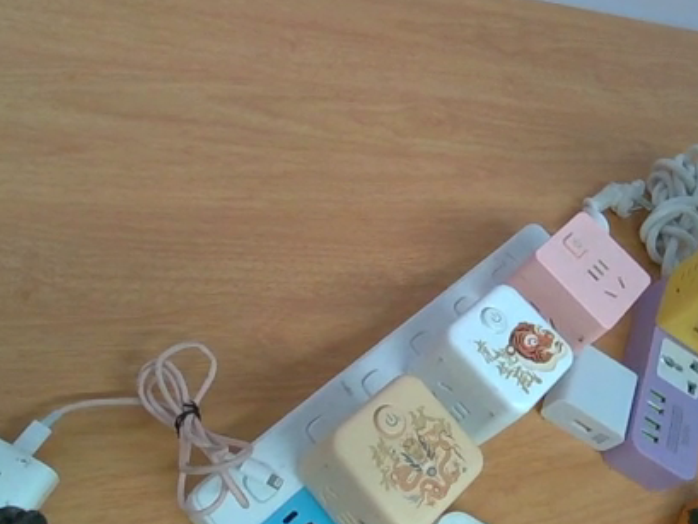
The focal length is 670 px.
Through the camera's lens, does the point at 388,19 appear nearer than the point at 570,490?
No

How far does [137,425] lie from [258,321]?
9.2 centimetres

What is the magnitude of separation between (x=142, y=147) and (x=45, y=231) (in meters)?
0.09

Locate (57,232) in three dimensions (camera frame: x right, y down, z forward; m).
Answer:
(-0.164, -0.016, 0.379)

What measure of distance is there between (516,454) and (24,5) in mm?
433

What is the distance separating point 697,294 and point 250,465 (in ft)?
0.99

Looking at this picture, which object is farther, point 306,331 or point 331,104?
point 331,104

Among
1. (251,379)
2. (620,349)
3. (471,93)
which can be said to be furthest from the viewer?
(471,93)

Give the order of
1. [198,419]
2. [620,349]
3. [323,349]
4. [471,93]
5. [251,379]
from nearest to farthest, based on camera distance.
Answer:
[198,419] → [251,379] → [323,349] → [620,349] → [471,93]

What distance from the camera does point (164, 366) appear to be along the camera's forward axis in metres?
0.33

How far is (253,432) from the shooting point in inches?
13.95

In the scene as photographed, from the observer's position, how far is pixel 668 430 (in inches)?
16.12

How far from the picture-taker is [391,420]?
0.28 metres

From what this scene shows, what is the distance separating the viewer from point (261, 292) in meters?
0.40

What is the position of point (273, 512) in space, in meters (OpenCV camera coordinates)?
(-0.035, 0.117, 0.305)

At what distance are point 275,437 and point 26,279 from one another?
16.1cm

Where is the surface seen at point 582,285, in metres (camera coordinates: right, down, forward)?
(0.129, 0.013, 0.367)

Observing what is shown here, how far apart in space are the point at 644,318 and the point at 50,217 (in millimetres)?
399

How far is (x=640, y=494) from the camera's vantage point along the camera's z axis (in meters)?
0.41

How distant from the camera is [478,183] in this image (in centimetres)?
51.5

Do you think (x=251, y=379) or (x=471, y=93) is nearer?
(x=251, y=379)

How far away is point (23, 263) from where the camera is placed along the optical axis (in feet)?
1.19

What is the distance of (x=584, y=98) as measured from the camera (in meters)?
0.62
